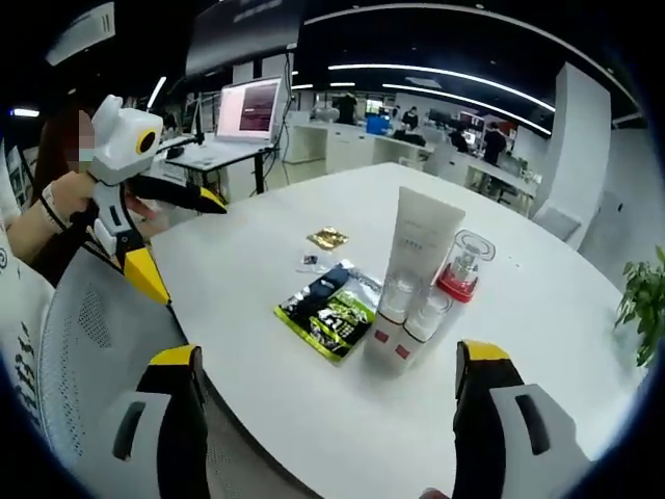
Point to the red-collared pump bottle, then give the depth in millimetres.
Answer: (459, 272), 164 mm
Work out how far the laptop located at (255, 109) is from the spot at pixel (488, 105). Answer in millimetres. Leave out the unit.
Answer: 5376
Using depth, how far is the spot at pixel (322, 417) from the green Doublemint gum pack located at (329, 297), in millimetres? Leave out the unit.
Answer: not in view
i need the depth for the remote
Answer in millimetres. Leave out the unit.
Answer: not found
